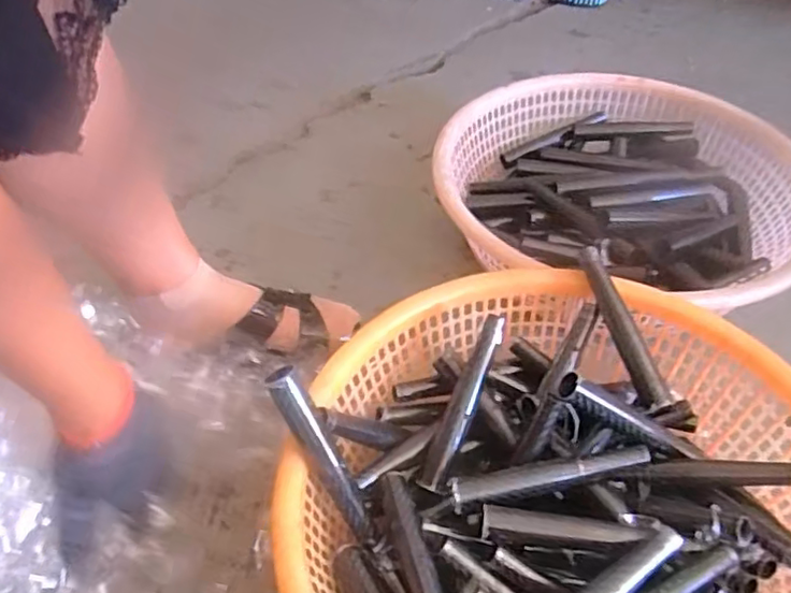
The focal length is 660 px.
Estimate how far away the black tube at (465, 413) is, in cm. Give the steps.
Edge pixels: (499, 315), (428, 490)
True size ≈ 15.2 cm
Apparent size = √((499 - 428)² + (490 - 315)²) = 189 px
Depth = focal length × true size / apparent size = 660 × 15.2 / 189 = 53.1 cm
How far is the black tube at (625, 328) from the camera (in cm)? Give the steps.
Edge pixels: (580, 251), (660, 408)
True size ≈ 14.8 cm
Apparent size = √((660 - 580)² + (408 - 251)²) = 176 px
Depth = focal length × true size / apparent size = 660 × 14.8 / 176 = 55.5 cm
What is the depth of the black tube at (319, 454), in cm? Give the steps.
Edge pixels: (274, 370), (374, 539)
True size ≈ 14.1 cm
Apparent size = √((374 - 274)² + (539 - 370)²) = 196 px
Depth = focal length × true size / apparent size = 660 × 14.1 / 196 = 47.5 cm
